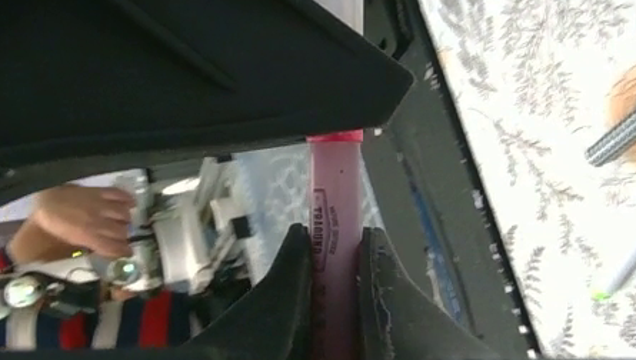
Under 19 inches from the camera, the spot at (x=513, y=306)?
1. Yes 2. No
1. Yes
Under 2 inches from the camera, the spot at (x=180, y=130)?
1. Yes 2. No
2. No
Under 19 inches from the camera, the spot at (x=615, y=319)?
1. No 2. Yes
2. Yes
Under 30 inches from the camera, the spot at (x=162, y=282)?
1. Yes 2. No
2. No
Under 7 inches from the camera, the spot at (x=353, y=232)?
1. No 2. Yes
2. Yes
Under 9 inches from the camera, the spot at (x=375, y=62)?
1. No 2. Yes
2. Yes
